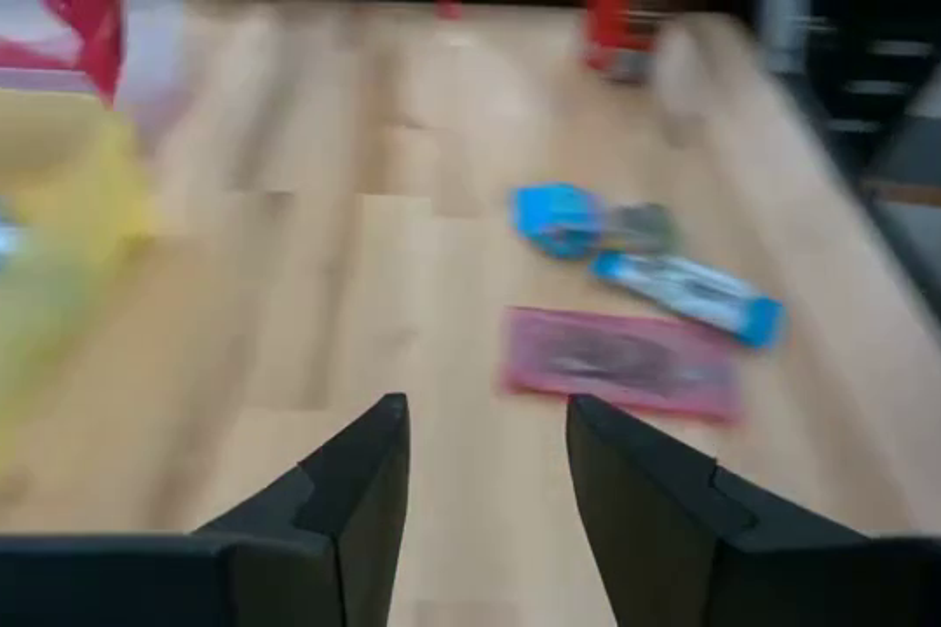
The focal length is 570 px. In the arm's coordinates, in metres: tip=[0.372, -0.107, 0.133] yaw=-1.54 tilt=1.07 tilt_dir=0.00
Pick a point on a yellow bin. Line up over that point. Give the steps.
Yellow bin: pixel (37, 147)
Spot straight below the gripper: (446, 605)
Error right in the picture: about -0.239 m
Error up in the picture: about 0.231 m
Picture right, in the arm's axes = (cos(yaw), sin(yaw)) = (cos(-1.54), sin(-1.54)) = (0.031, -1.000)
Picture up, in the arm's axes = (-sin(yaw), cos(yaw)) = (1.000, 0.031)
Move = error right * picture right + error up * picture up = -0.239 * (0.031, -1.000) + 0.231 * (1.000, 0.031) = (0.224, 0.246) m
New position = tip + move = (0.372, -0.107) + (0.224, 0.246) = (0.596, 0.139) m
Distance to move = sqrt(0.224^2 + 0.246^2) = 0.333 m
Lined up to begin with (within 0.02 m)? 0.333 >= 0.02, so no
